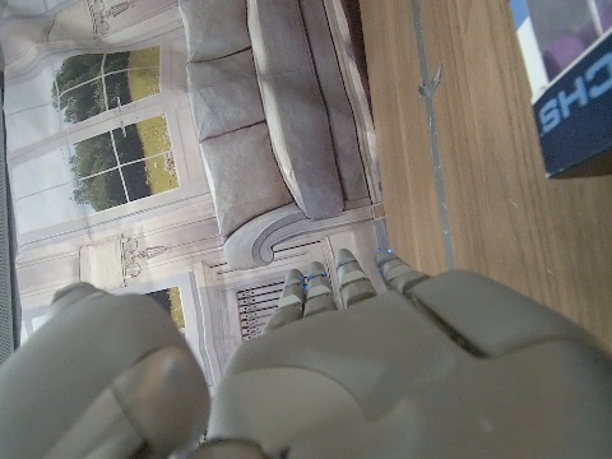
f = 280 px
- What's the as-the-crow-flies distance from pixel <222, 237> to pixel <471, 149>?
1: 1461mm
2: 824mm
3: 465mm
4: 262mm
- 3
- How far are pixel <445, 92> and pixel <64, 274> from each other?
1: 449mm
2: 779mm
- 2
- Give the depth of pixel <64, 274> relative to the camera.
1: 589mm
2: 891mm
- 1
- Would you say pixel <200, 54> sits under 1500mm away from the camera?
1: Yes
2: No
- 1
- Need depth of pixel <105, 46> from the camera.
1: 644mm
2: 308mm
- 1
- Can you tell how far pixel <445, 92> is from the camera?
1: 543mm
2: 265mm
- 2
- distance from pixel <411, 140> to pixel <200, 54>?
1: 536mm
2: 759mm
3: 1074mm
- 1
